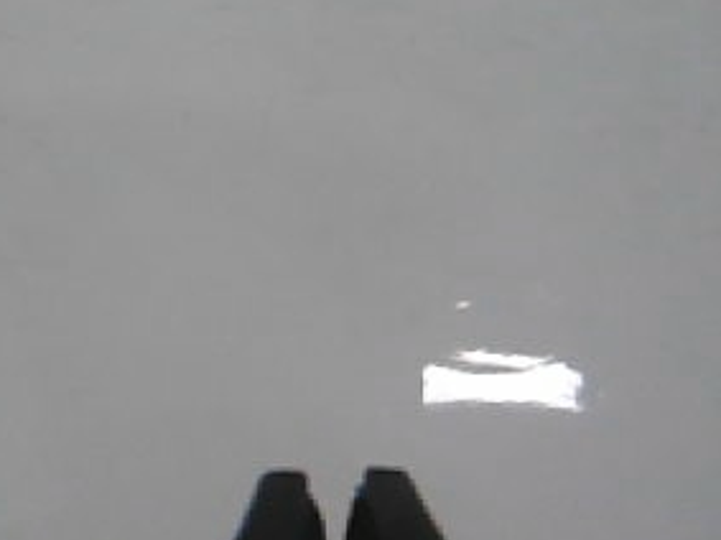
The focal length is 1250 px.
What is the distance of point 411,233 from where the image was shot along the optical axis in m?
0.164

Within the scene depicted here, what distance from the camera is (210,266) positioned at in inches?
6.45

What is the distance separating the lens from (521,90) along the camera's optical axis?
0.164 meters

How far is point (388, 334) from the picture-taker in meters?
0.164

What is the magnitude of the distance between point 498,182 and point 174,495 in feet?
0.192

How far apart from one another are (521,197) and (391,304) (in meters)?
0.022

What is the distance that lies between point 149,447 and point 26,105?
0.156 ft

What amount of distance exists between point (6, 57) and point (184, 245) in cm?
3.4

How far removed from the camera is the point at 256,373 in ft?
0.537

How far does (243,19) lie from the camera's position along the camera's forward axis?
164mm

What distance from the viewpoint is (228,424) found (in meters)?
0.164

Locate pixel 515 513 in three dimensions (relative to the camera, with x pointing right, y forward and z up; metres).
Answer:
(0.020, 0.164, -0.031)

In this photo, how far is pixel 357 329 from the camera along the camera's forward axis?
0.164 meters

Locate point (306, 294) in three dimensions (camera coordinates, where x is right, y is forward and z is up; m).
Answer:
(-0.007, 0.164, -0.003)

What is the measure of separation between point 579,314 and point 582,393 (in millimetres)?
10

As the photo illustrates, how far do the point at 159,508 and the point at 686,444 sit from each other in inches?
2.69

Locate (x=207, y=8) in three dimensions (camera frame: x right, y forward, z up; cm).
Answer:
(-2.0, 16.4, 3.5)

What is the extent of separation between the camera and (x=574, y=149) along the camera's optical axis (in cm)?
16.4
